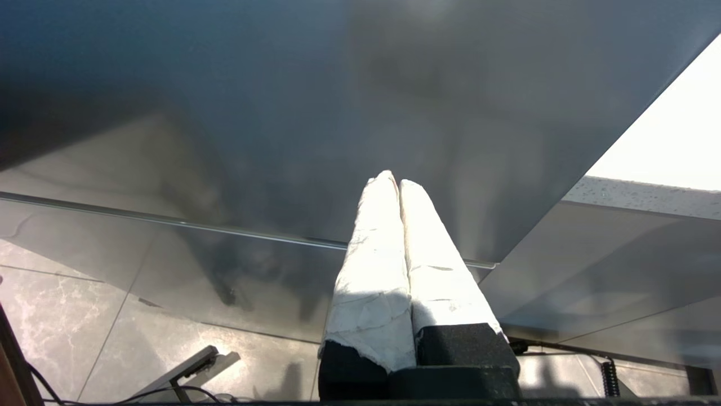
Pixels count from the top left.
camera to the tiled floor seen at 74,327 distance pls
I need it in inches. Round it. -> 39
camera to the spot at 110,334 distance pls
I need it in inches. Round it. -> 39
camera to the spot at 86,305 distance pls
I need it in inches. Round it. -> 40
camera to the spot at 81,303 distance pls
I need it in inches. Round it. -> 40
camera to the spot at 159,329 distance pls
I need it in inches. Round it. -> 39
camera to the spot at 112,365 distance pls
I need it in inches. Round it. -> 37
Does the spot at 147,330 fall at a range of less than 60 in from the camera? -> Yes.
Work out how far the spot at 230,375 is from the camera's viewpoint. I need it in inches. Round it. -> 37
